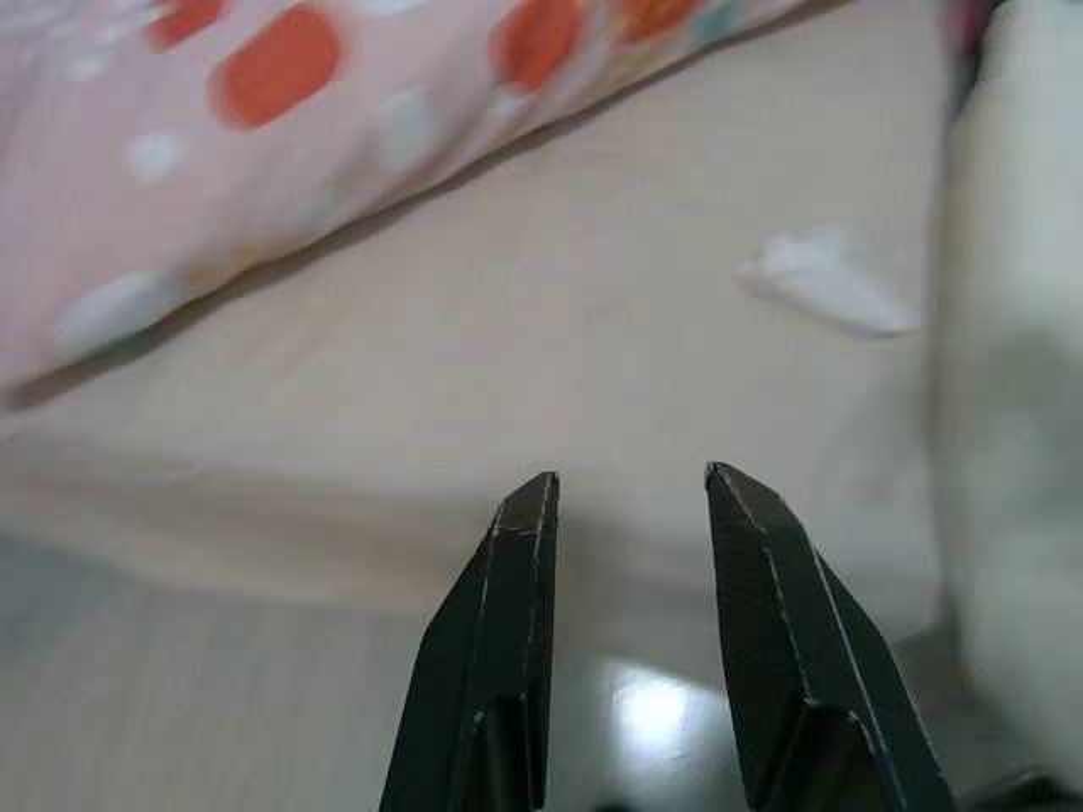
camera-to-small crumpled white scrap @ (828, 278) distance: 35.2 cm
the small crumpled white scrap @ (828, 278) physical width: 4.5 cm
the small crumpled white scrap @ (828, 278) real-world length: 8.4 cm
